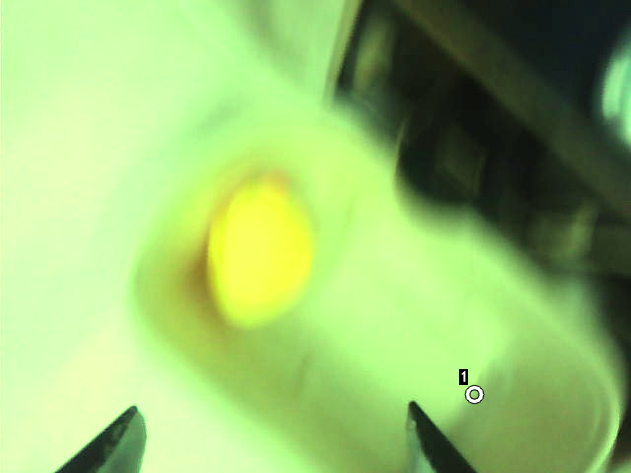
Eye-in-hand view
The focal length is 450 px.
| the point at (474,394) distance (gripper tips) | 0.15 m |
